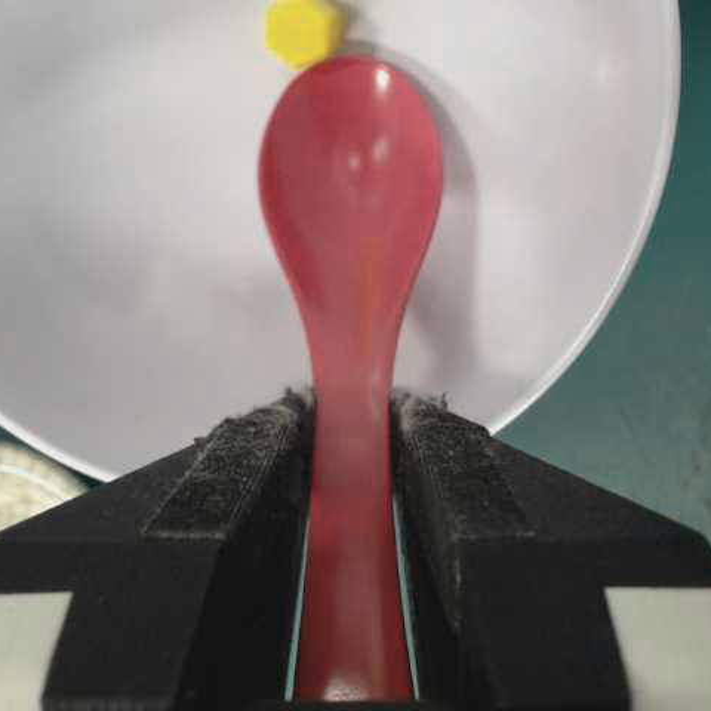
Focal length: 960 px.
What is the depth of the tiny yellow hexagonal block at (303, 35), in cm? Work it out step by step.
True size ≈ 1.6 cm
Edge pixels: (264, 35), (344, 35)
Size in the image = 344 − 264 = 80 px
Distance = focal length × true size ÷ size in the image = 960 × 1.6 ÷ 80 = 19.2 cm
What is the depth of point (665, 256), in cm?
22.4
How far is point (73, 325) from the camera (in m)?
0.192
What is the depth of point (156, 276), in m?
0.205
